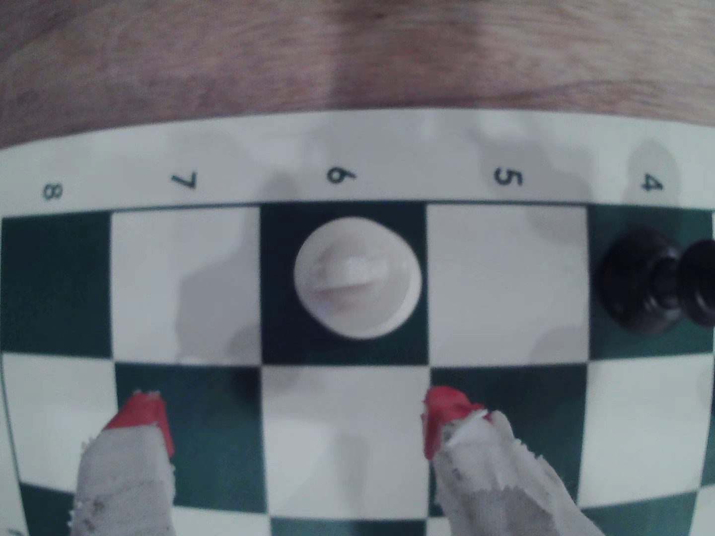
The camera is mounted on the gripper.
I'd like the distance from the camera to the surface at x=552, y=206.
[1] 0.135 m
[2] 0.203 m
1
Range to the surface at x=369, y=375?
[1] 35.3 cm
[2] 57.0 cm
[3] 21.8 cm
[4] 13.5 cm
4
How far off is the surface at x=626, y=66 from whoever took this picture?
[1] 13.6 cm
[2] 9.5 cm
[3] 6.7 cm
1
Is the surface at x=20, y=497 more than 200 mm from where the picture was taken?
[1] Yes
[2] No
2
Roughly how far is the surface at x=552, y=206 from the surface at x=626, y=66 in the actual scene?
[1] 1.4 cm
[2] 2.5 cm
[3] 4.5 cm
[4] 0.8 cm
3
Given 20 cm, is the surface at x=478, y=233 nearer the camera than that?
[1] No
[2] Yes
2
